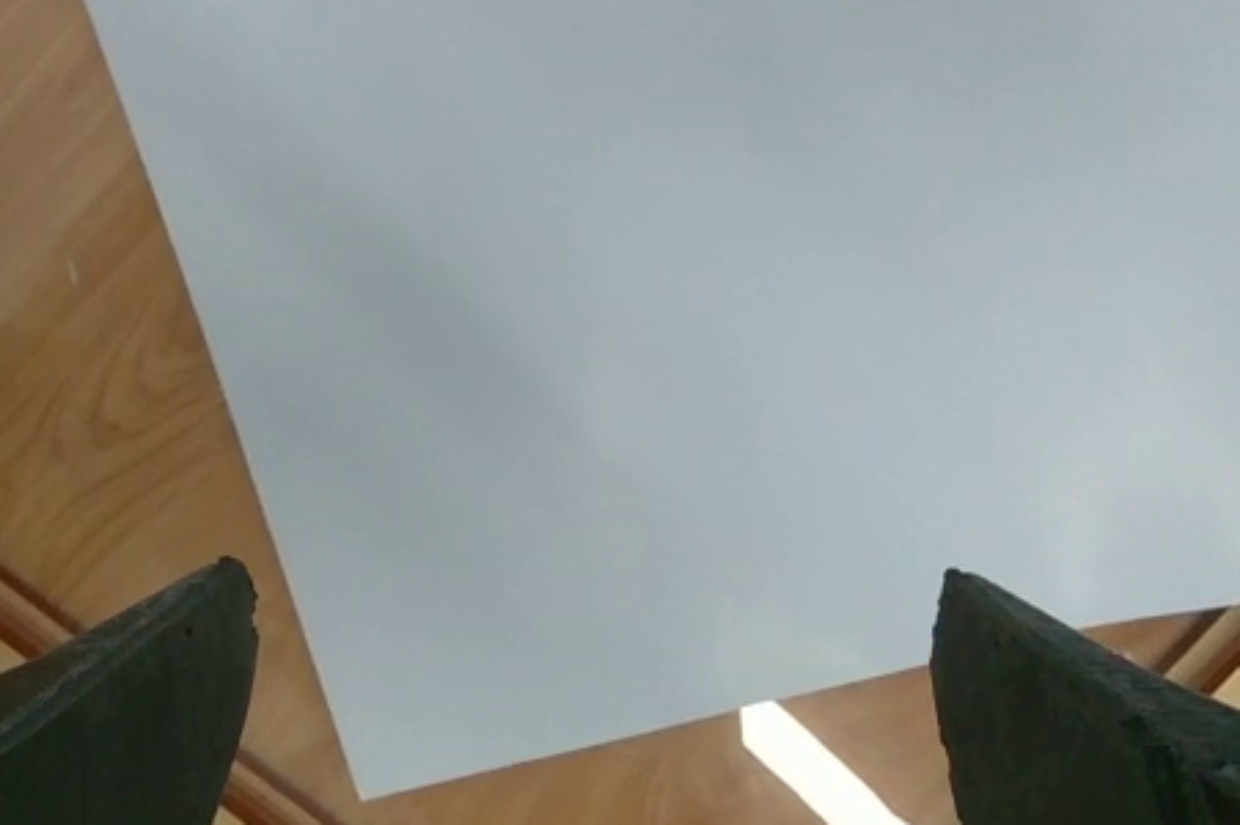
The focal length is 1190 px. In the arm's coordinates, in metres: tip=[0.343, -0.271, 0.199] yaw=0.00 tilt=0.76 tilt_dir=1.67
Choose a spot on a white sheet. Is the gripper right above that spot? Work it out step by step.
White sheet: pixel (751, 133)
Where the gripper would land: (647, 427)
Offset right in the image ≈ 0.026 m
Offset up in the image ≈ 0.080 m
Image right, in the arm's axes = (cos(yaw), sin(yaw)) = (cos(0.00), sin(0.00)) = (1.000, 0.000)
Image up, in the arm's axes = (-sin(yaw), cos(yaw)) = (0.000, 1.000)
Move = offset right · image right + offset up · image up = 0.026 · (1.000, 0.000) + 0.080 · (0.000, 1.000) = (0.026, 0.080) m
Goal = tip + move = (0.343, -0.271) + (0.026, 0.080) = (0.369, -0.191) m
Length of the move = √(0.026² + 0.080²) = 0.084 m
Lined up (within 0.02 m)? 0.084 ≥ 0.02, so no
